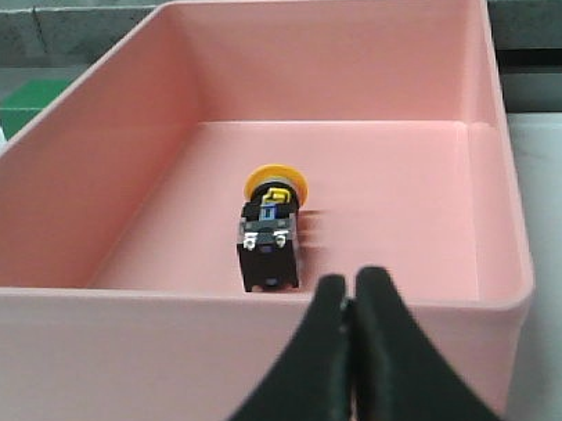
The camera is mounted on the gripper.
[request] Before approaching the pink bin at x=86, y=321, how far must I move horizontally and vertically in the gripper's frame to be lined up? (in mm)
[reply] The in-plane displacement from the gripper axis to the pink bin at x=86, y=321 amounts to 95 mm left and 73 mm down.
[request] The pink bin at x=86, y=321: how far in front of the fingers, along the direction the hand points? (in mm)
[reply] It's 102 mm.
